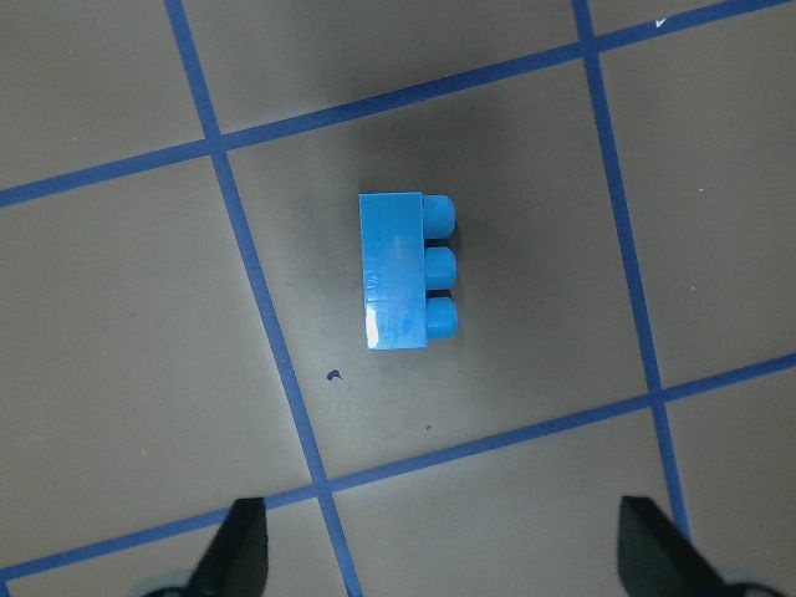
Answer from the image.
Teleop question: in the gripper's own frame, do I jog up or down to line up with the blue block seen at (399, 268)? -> Up.
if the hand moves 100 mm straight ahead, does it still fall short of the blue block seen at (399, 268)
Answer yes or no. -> Yes.
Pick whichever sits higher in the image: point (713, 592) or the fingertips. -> The fingertips.
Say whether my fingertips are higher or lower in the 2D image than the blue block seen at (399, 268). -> Lower.
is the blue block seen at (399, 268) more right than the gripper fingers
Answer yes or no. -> No.
